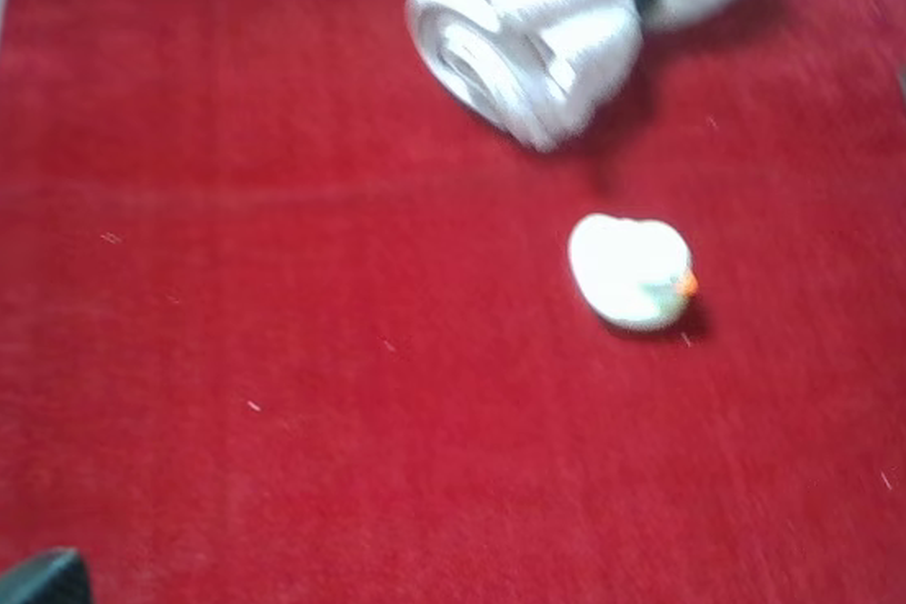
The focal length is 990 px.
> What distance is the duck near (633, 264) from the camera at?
Roughly 39.8cm.
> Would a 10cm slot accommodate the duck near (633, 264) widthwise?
yes
